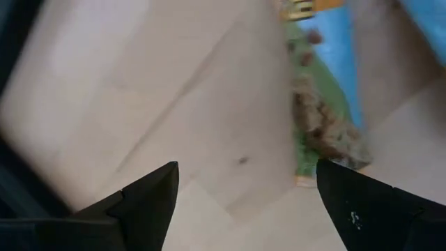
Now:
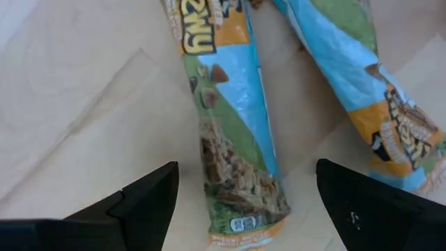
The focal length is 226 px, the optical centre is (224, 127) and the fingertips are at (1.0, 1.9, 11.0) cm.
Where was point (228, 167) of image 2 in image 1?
[319, 117]
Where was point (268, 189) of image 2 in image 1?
[353, 138]
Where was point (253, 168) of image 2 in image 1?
[341, 119]
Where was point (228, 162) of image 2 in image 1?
[320, 112]
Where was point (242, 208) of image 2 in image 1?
[327, 153]
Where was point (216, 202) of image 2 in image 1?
[303, 147]
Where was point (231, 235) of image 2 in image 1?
[314, 177]
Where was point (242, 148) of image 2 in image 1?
[332, 101]
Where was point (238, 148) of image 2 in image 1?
[328, 101]
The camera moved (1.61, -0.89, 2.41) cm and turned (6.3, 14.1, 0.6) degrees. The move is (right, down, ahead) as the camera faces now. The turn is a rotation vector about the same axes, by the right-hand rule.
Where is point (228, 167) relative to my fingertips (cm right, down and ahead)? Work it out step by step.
In image 1: (319, 117)
Lens distortion: small
With the camera's turn undone = (319, 117) rotated by (-6.3, -14.1, -0.6) degrees = (259, 141)
Shift in x = 259 - 228 = 31 px
Pixels from centre = 259 - 224 = 35 px
Depth = (focal length * move right - pixels from centre * move ahead) / shift = (226 * 1.61 - 35 * 2.41) / 31 = (363.86 - 84.35) / 31 = 279.51 / 31 = 9.0 cm
Right of the camera = (x - centre x) * depth / focal length = (228 - 224) * 9.0 / 226 = 0.2 cm
Down from the camera = (y - centre y) * depth / focal length = (167 - 127) * 9.0 / 226 = 1.6 cm
From the fingertips = (right, down, depth) - fingertips = (0.2, 1.6, 9.0) - (1.0, 1.9, 11.0) = (-0.8, -0.3, -2.0) cm
Between the fingers? yes
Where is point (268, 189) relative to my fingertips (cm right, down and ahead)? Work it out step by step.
In image 1: (353, 138)
Lens distortion: small
With the camera's turn undone = (353, 138) rotated by (-6.3, -14.1, -0.6) degrees = (288, 160)
Shift in y = 160 - 189 = -29 px
Pixels from centre = 160 - 127 = 33 px
Depth = (focal length * move down - pixels from centre * move ahead) / shift = (226 * (-0.89) - 33 * 2.41) / (-29) = (-201.14 - 79.53) / (-29) = -280.67 / (-29) = 9.7 cm
Right of the camera = (x - centre x) * depth / focal length = (268 - 224) * 9.7 / 226 = 1.9 cm
Down from the camera = (y - centre y) * depth / focal length = (189 - 127) * 9.7 / 226 = 2.7 cm
From the fingertips = (right, down, depth) - fingertips = (1.9, 2.7, 9.7) - (1.0, 1.9, 11.0) = (0.9, 0.8, -1.3) cm
Between the fingers? yes
